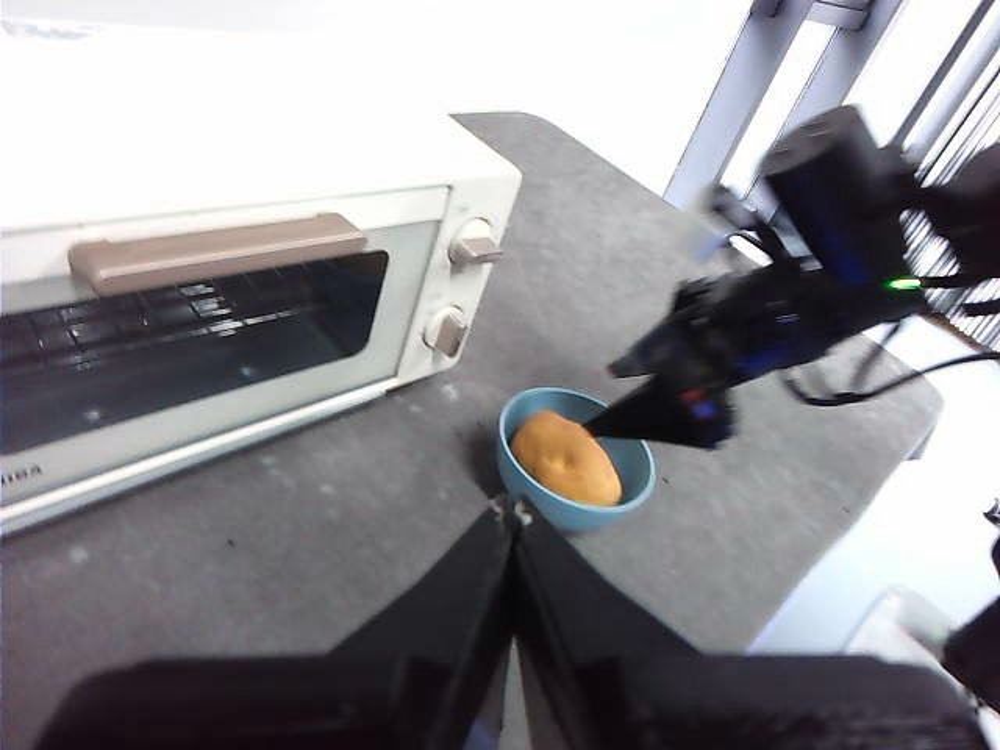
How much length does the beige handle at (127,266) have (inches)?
5.2in
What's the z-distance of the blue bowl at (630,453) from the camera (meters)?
0.542m
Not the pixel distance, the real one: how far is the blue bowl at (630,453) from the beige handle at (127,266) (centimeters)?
36.6cm
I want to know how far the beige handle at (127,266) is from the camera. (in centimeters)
29.7cm
